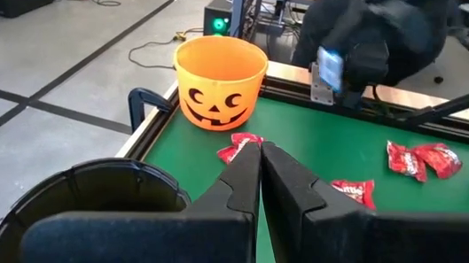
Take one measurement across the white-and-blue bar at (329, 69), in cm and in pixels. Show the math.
True size: about 3.4 cm
Edge pixels: (318, 69), (342, 69)
Size in pixels = 342 - 318 = 24 px
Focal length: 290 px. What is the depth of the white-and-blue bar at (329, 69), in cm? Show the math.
Depth = focal length * true size / size in pixels = 290 * 3.4 / 24 = 41.1 cm
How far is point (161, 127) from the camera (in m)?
0.558
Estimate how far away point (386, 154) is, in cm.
56.5
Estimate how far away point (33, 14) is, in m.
2.913
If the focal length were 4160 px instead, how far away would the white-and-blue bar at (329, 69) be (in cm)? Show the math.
Depth = focal length * true size / size in pixels = 4160 * 3.4 / 24 = 589.3 cm
